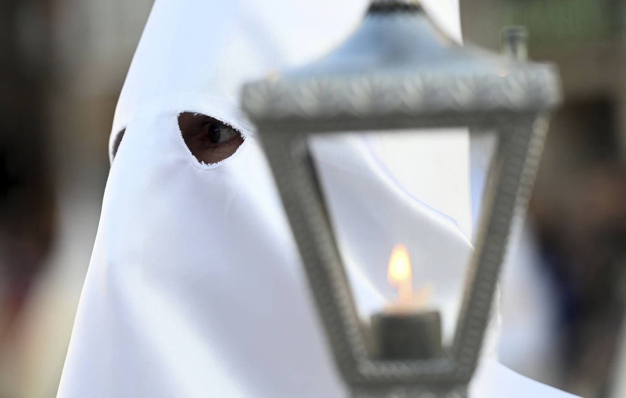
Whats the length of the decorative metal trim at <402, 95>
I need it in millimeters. 184
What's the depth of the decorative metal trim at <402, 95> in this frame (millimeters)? 764
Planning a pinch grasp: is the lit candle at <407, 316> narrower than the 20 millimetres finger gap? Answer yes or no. No.
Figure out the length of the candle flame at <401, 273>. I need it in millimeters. 36
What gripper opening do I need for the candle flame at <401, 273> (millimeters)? 15
